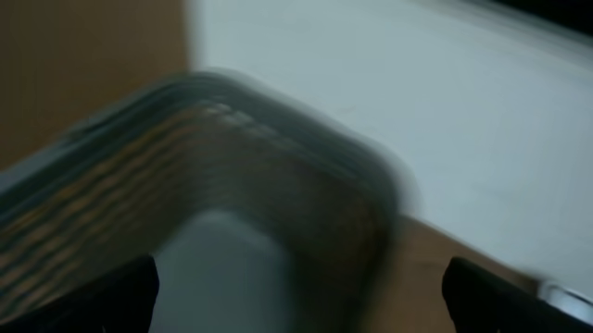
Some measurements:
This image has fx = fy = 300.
I need the approach-axis distance from the fingertips to the grey basket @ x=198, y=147.
A) 17.7 centimetres
B) 31.1 centimetres
C) 10.0 centimetres
D) 5.7 centimetres

B)

Side offset from my fingertips to the grey basket?
A) left: 13.7 centimetres
B) right: 13.7 centimetres

A)

